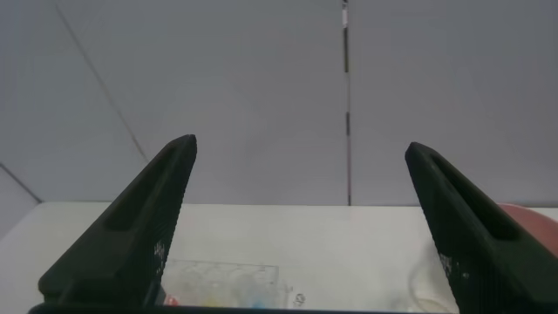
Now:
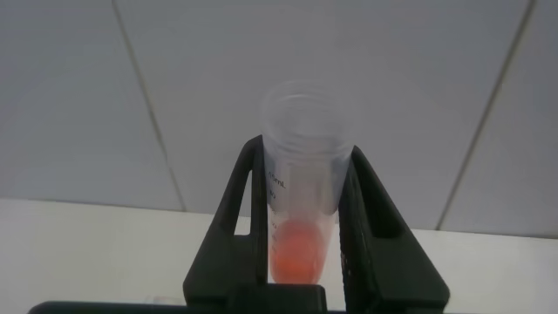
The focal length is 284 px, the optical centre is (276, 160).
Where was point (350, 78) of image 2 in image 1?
[251, 109]
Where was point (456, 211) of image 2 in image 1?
[358, 191]
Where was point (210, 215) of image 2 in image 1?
[189, 204]
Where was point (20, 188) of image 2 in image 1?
[60, 193]
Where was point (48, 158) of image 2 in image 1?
[74, 172]
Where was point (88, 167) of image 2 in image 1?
[101, 176]
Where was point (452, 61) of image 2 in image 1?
[312, 93]
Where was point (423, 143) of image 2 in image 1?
[315, 146]
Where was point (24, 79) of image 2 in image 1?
[51, 124]
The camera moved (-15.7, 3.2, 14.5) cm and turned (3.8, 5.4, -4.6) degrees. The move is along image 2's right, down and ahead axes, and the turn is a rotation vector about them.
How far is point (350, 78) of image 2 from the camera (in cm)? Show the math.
Same point in image 1: (251, 109)
Lens distortion: small
With the camera's turn undone = (251, 109) rotated by (-3.8, -5.4, 4.6) degrees = (228, 125)
Parallax in x = 228 - 350 = -122 px
Pixels from centre = 228 - 276 = -48 px
Depth = (focal length * move right - pixels from centre * move ahead) / parallax = (284 * (-15.7) - (-48) * 14.5) / (-122) = (-4458.8 - (-696)) / (-122) = -3762.8 / (-122) = 30.8 cm
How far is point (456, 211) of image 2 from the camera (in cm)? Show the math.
Same point in image 1: (358, 191)
Lens distortion: small
With the camera's turn undone = (358, 191) rotated by (-3.8, -5.4, 4.6) degrees = (327, 215)
Parallax in x = 327 - 456 = -129 px
Pixels from centre = 327 - 276 = 51 px
Depth = (focal length * move right - pixels from centre * move ahead) / parallax = (284 * (-15.7) - 51 * 14.5) / (-129) = (-4458.8 - 739.5) / (-129) = -5198.3 / (-129) = 40.3 cm
